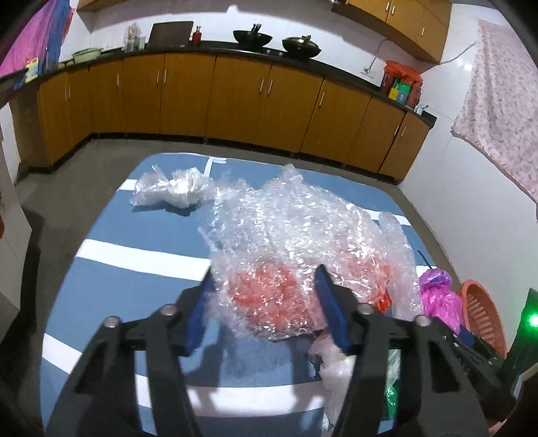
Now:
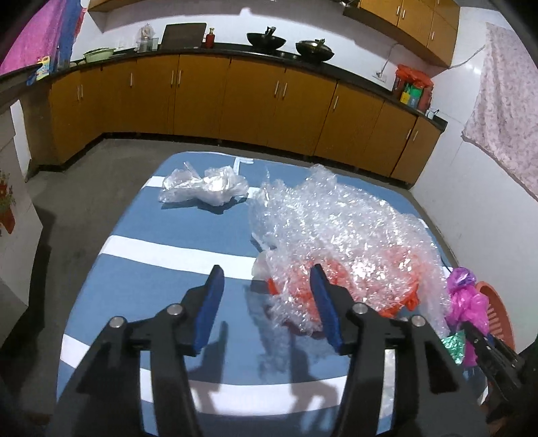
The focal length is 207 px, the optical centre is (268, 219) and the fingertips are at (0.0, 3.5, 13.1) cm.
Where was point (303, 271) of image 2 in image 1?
[250, 275]
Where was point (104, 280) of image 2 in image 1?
[79, 283]
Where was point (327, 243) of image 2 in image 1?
[279, 248]
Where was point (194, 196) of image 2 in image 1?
[161, 199]
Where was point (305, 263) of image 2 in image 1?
[254, 266]
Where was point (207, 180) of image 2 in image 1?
[173, 182]
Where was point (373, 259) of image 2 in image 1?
[330, 265]
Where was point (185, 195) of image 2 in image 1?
[153, 198]
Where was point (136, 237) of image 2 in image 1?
[108, 240]
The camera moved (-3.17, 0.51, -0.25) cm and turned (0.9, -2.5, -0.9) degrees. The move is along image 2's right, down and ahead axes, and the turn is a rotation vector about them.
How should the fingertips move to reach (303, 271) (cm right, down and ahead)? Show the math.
In image 1: (250, 275)
Lens distortion: small
Corrected for the turn = (250, 275) rotated by (-0.9, 2.5, 0.9) degrees = (258, 278)
Disparity in x = 258 − 303 = -45 px
Pixels from centre = 258 − 268 = -10 px
Depth = (focal length × move right − pixels from centre × move ahead) ÷ disparity = (207 × (-3.17) − (-10) × (-0.25)) ÷ (-45) = (-656.19 − 2.5) ÷ (-45) = -658.69 ÷ (-45) = 14.6 cm
Right of the camera = (x − centre x) × depth ÷ focal length = (303 − 268) × 14.6 ÷ 207 = 2.5 cm
Down from the camera = (y − centre y) × depth ÷ focal length = (271 − 219) × 14.6 ÷ 207 = 3.7 cm
Offset = (right, down, depth) − fingertips = (2.5, 3.7, 14.6) − (0.0, 3.5, 13.1) = (2.5, 0.2, 1.5) cm
Between the fingers? maybe
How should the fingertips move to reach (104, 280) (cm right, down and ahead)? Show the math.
In image 1: (79, 283)
Lens distortion: too large to triangulate
Depth by eye ≈ 15.3 cm
Right of the camera ≈ -16.6 cm
Down from the camera ≈ 6.2 cm
Offset = (right, down, depth) − fingertips = (-16.6, 6.2, 15.3) − (0.0, 3.5, 13.1) = (-16.6, 2.7, 2.2) cm
Between the fingers? no
